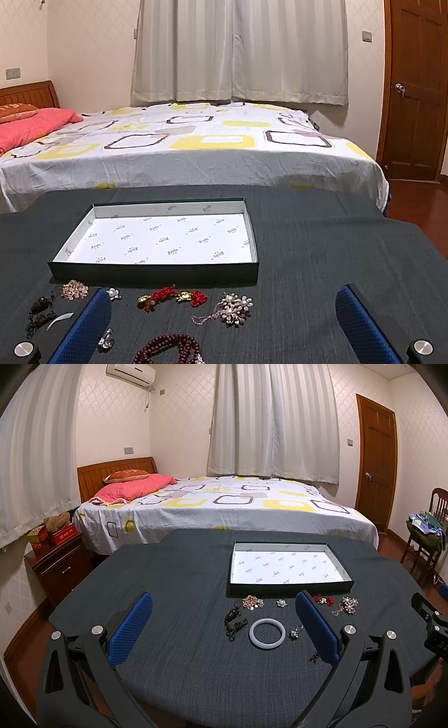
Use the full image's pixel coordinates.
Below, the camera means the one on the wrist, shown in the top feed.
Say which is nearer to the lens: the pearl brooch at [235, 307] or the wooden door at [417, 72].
Should be the pearl brooch.

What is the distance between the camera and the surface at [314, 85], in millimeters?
Its depth is about 1932 mm.

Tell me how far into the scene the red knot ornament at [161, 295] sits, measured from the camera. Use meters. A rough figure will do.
0.34 m, roughly.

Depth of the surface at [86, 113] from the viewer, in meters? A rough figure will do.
Maybe 2.17 m.

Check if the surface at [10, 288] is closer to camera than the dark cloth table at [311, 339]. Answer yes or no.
No.

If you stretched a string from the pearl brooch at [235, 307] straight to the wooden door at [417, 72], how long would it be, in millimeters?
My estimate is 2509 mm.

